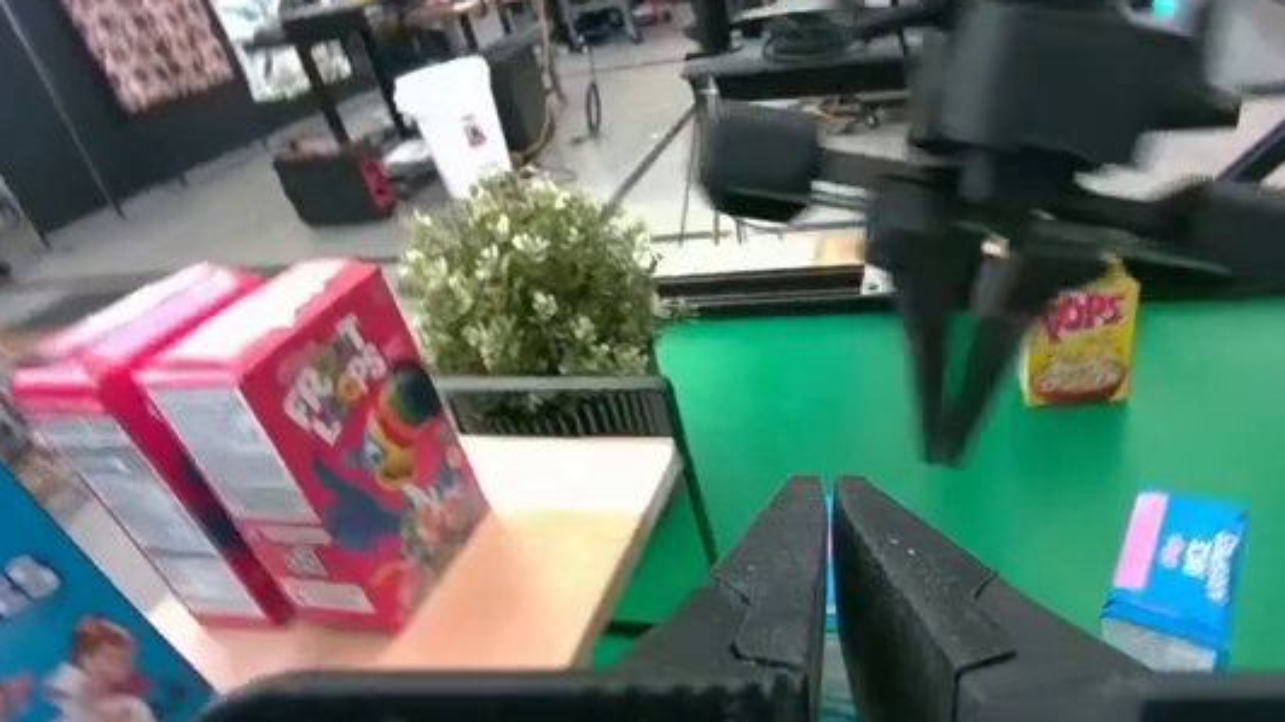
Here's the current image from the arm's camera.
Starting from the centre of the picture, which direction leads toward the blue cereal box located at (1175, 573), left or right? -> right
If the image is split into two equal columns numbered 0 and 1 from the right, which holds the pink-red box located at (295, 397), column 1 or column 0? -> column 1
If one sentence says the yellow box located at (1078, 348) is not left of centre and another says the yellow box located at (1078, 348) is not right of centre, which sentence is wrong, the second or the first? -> the second
